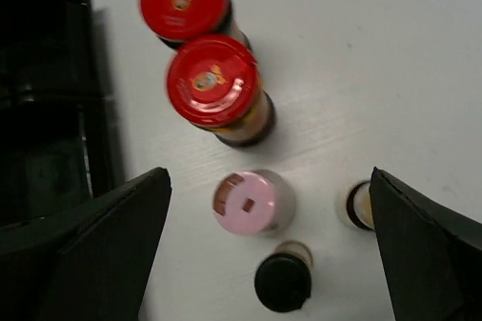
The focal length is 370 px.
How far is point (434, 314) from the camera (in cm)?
8.6
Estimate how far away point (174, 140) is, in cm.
39.2
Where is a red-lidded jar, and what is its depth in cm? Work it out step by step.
Pixel: (213, 81)
Edge pixels: (177, 110), (260, 77)
Apparent size = sqrt((260 - 177)^2 + (110 - 77)^2) = 89 px
Actual size: about 6.2 cm
Distance from the camera = focal length * actual size / apparent size = 370 * 6.2 / 89 = 25.8 cm
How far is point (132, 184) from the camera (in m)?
0.121
